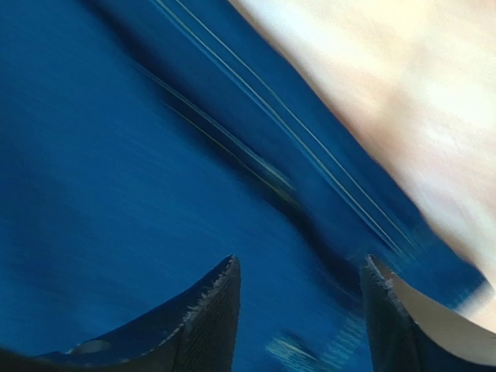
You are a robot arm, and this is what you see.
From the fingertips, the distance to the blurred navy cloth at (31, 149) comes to 6.1 inches.
